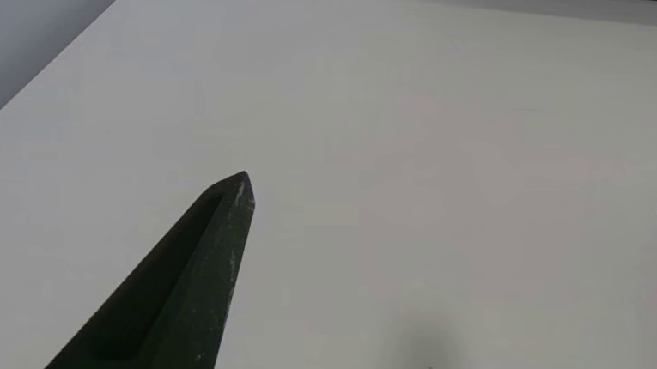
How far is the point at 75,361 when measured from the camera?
0.254 feet

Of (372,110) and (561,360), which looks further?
(372,110)

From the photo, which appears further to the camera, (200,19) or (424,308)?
(200,19)

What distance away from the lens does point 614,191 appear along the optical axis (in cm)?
25.0

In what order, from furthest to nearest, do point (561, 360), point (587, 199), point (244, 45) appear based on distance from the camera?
point (244, 45), point (587, 199), point (561, 360)

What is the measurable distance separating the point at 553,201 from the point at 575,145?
0.049 meters

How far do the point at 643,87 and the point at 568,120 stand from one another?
6.8 cm

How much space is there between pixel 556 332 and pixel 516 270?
31mm

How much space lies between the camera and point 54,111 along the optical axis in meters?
0.310

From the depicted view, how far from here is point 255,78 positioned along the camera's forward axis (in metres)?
0.330

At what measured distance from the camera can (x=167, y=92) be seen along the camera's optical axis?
0.321 m

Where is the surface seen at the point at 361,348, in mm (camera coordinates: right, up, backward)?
(12, -58, -195)

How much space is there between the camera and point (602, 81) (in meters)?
0.324

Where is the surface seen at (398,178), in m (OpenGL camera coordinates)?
(0.034, 0.003, -0.262)

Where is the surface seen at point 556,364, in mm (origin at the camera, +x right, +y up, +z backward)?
(81, -64, -185)

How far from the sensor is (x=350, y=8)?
1.308 ft

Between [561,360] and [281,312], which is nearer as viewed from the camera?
[561,360]

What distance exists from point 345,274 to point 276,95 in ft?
0.435

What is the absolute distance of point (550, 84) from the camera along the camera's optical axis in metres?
0.321

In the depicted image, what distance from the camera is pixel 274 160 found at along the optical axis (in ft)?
0.899

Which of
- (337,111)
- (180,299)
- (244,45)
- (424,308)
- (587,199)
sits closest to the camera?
(180,299)

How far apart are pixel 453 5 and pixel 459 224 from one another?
0.735ft

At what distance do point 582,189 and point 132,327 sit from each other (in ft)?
0.743
